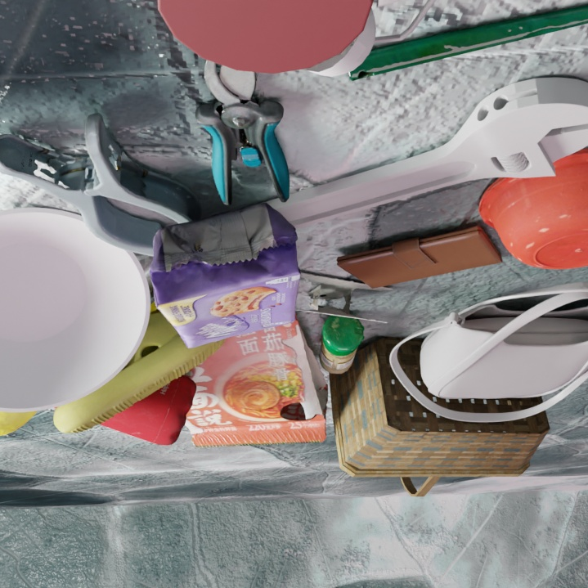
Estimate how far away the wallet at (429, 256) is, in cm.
62.7
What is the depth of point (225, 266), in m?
0.52
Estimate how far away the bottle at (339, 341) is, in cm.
80.1
